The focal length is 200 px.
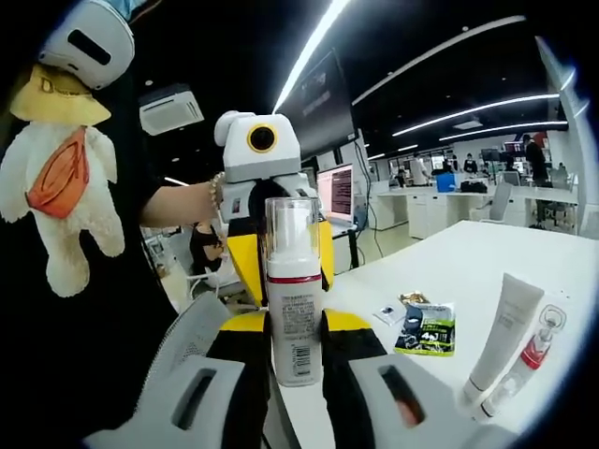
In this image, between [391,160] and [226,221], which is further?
[391,160]

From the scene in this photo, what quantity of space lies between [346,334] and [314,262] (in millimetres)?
40

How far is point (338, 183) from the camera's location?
80.4 centimetres

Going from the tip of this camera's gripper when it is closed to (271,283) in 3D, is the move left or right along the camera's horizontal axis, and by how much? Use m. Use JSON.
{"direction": "left", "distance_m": 0.024}

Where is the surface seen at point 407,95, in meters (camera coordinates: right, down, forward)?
(2.242, -2.617, 2.906)

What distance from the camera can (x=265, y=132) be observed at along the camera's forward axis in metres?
0.17

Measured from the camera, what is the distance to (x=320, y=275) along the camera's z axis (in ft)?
0.34

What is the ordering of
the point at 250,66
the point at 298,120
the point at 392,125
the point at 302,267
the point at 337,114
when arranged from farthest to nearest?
the point at 392,125
the point at 250,66
the point at 298,120
the point at 337,114
the point at 302,267

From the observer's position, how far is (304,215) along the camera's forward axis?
0.10m

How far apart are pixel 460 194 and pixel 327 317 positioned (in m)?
2.70

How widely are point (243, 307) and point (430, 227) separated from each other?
2.64 metres

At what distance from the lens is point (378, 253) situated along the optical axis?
8.524 ft

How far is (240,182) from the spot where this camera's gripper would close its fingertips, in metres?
0.14

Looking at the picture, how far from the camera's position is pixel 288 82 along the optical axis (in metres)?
2.22

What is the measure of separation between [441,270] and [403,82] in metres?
3.64

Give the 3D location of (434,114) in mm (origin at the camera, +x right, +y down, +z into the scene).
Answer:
(3460, -2775, 3485)

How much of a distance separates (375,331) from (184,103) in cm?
288.9

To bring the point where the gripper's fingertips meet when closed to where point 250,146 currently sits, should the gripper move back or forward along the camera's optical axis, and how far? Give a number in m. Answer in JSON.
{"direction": "forward", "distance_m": 0.044}

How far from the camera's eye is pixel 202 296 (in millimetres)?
301

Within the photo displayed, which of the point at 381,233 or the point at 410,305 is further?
the point at 381,233

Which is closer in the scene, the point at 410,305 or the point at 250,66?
the point at 410,305

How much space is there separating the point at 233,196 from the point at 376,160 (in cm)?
576.3

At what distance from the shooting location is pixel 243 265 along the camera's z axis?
4.61 inches

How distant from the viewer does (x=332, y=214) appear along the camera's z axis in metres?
0.86

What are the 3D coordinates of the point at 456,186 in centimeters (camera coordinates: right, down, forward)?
(223.5, -54.0, 207.4)

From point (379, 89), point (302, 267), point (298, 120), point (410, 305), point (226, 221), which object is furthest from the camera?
point (379, 89)

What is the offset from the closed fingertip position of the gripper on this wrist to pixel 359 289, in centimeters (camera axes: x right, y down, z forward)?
(17.1, 13.1, 40.4)
